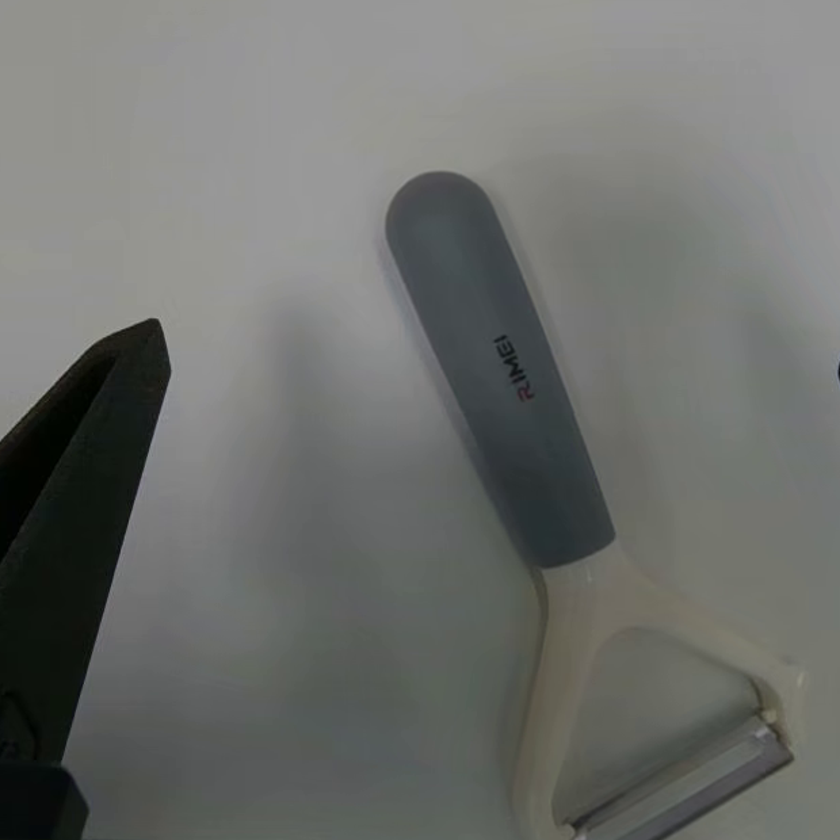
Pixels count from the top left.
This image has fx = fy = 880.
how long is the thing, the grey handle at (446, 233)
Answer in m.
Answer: Roughly 0.109 m
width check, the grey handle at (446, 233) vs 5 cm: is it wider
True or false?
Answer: False
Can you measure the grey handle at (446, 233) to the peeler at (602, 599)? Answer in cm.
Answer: Roughly 11.1 cm
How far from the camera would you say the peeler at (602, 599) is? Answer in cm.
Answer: Roughly 24.6 cm
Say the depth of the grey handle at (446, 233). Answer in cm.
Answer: Roughly 22.1 cm
